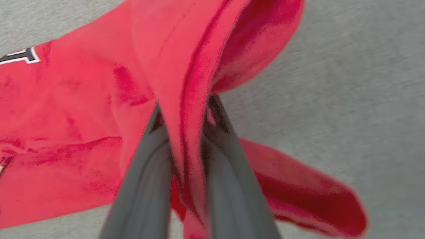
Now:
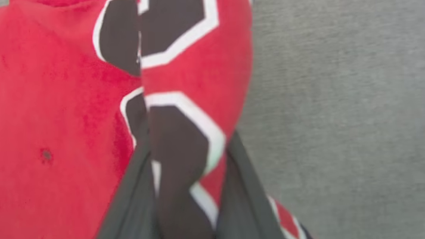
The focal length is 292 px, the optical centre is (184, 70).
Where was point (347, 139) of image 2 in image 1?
[326, 54]
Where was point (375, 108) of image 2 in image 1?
[348, 21]
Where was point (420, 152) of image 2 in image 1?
[399, 53]
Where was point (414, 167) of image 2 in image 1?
[395, 67]
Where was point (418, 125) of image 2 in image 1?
[393, 28]
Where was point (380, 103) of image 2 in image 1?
[352, 16]
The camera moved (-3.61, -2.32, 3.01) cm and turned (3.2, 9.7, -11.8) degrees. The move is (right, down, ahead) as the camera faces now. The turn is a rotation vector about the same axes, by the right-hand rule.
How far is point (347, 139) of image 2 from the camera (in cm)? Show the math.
In image 1: (326, 54)
Lens distortion: small
Without the rotation = (326, 54) rotated by (-3.2, -9.7, 11.8) degrees = (268, 93)
Shift in x = 268 - 347 = -79 px
Pixels from centre = 268 - 184 = 84 px
Depth = (focal length * move right - pixels from centre * move ahead) / shift = (292 * (-3.61) - 84 * 3.01) / (-79) = (-1054.12 - 252.84) / (-79) = -1306.96 / (-79) = 16.5 cm
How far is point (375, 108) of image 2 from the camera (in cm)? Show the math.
In image 1: (348, 21)
Lens distortion: small
Without the rotation = (348, 21) rotated by (-3.2, -9.7, 11.8) degrees = (292, 68)
Shift in x = 292 - 375 = -83 px
Pixels from centre = 292 - 184 = 108 px
Depth = (focal length * move right - pixels from centre * move ahead) / shift = (292 * (-3.61) - 108 * 3.01) / (-83) = (-1054.12 - 325.08) / (-83) = -1379.2 / (-83) = 16.6 cm
